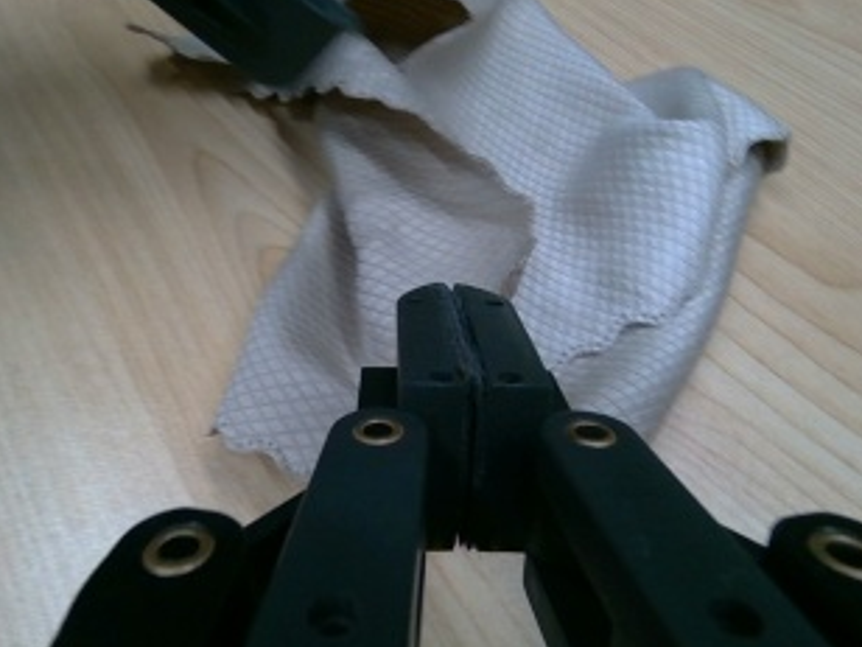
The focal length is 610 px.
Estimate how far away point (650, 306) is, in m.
0.146
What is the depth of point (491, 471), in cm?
7.4
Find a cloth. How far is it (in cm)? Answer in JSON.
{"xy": [547, 183], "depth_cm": 17.5}
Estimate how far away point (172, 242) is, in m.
0.171
